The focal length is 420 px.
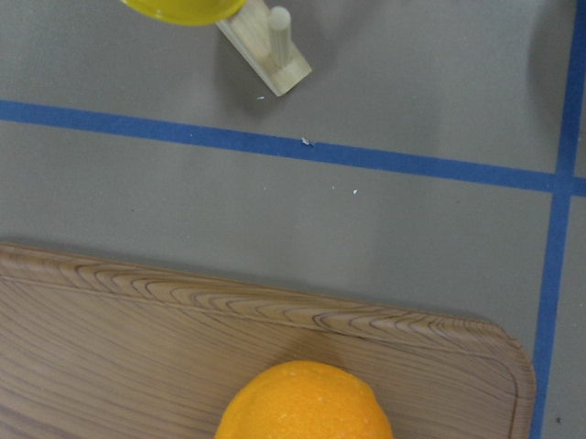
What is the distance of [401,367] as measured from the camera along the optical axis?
205 millimetres

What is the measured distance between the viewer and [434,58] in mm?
218

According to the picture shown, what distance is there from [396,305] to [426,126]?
3.68 inches

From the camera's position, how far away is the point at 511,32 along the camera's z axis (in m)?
0.219

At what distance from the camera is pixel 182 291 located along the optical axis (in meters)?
0.202

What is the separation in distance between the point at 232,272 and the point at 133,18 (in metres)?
0.137

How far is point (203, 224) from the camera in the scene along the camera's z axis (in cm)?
21.5

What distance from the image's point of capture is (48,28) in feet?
0.695

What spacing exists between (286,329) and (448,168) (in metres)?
0.116

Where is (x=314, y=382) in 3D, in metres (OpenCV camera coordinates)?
(0.008, 0.064, 0.167)

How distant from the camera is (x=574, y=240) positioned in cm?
22.1

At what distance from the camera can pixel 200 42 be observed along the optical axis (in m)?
0.214

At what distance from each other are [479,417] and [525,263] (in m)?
0.081

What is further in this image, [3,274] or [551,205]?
[551,205]

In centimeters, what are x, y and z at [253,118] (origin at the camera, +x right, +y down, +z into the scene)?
(-2.0, -5.2, 21.5)

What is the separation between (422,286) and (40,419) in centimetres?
19.6

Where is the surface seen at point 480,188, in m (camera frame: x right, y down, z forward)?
(0.097, -0.017, 0.220)

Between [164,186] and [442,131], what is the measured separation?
145 mm

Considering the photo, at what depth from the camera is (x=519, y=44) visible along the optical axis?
0.219 metres
